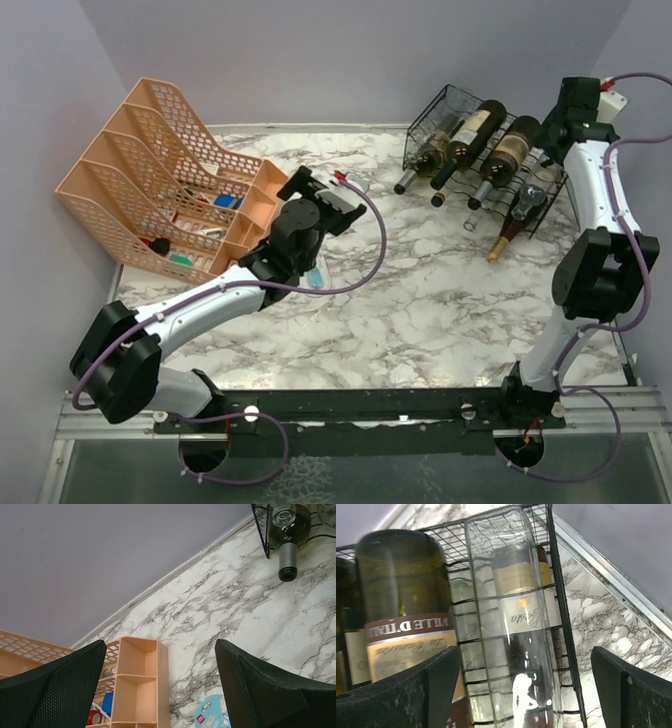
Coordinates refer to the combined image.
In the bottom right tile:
The fingertips would draw even with the dark green bottle at (403, 598) after a forward move of 4.8 centimetres.
To reach the dark green bottle at (403, 598), the hand has to go left.
